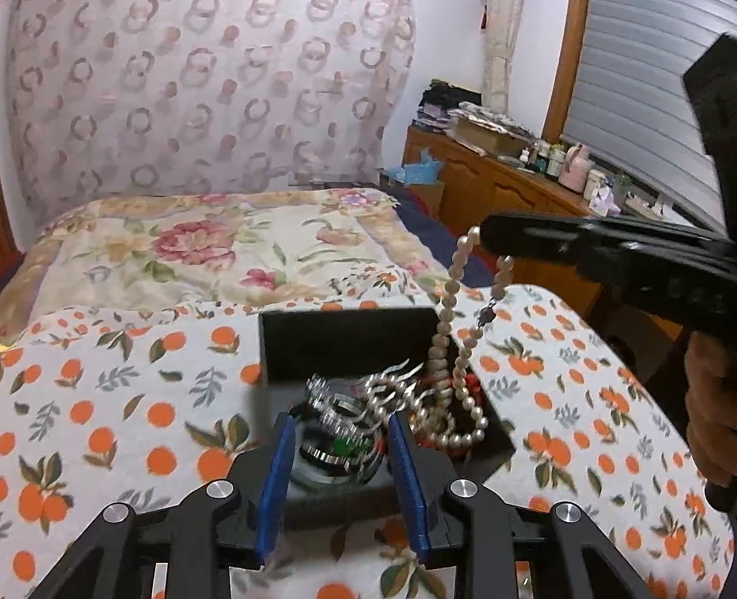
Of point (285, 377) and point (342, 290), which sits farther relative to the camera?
point (342, 290)

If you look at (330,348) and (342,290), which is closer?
(330,348)

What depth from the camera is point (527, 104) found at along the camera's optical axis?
173.7 cm

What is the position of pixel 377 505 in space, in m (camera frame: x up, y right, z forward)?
(-0.105, 0.006, 0.160)

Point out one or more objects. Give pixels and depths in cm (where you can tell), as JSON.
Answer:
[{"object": "floral bedspread", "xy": [205, 253], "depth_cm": 90.3}, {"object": "orange-print blanket", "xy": [113, 414], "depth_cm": 19.1}, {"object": "pearl necklace", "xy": [449, 310]}, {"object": "black open box", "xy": [343, 339], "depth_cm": 24.9}, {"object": "cluttered wooden desk", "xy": [504, 173], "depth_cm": 156.0}]

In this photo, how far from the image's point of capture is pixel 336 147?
200.0 centimetres

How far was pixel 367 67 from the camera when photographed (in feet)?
5.746

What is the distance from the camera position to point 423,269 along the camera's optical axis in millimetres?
979

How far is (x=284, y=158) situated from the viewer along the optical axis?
75.80 inches

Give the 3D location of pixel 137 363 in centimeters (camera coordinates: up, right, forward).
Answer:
(-4.7, -18.2, 23.2)

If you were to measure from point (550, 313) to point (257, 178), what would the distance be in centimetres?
188.7

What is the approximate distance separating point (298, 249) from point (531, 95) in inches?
68.93

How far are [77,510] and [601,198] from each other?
170.1 cm

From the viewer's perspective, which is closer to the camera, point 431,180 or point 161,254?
point 161,254

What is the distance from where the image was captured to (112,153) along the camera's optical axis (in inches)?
55.41

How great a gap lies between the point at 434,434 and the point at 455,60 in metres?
2.485

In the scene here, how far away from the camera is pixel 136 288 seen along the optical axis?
0.724 m

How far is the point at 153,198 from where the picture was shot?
1115 mm
